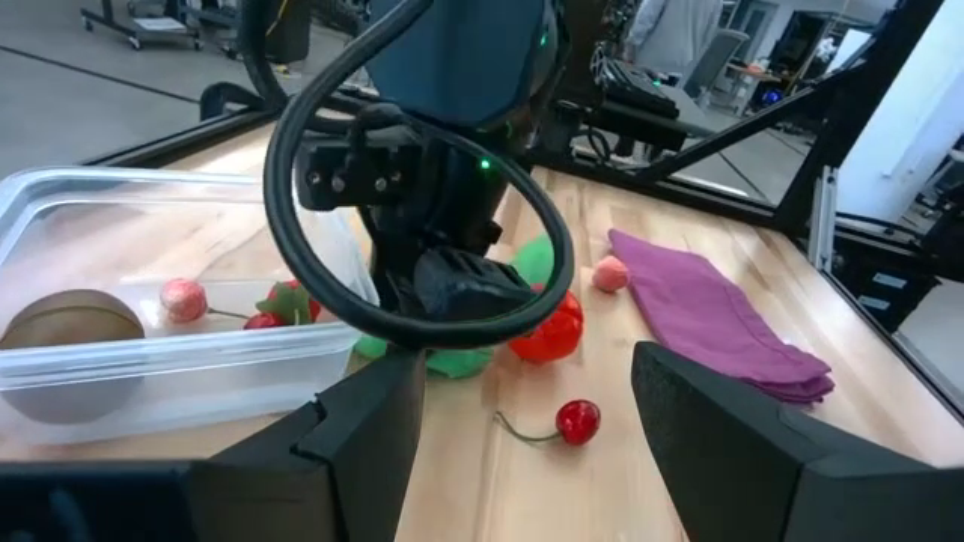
<question>Please tell me if, in the camera image, the end effector must shift up or down to be aimed at the cherry at (577, 416).
a. down
b. up</question>
<answer>a</answer>
<question>How far is the brown ball at (79, 316) from the end of the gripper fingers?
a. 12.6 cm
b. 22.9 cm</question>
<answer>b</answer>
<question>Current distance from fingertips to the tupperware?
a. 32.2 cm
b. 54.3 cm</question>
<answer>a</answer>
<question>How far forward of the tool tip is the cherry at (577, 416), along the tool axis?
a. 42.9 cm
b. 12.2 cm
c. 22.9 cm</question>
<answer>b</answer>
<question>how much left or right till im lined up with the cherry at (577, 416)
a. right by 3.8 cm
b. left by 3.8 cm</question>
<answer>a</answer>
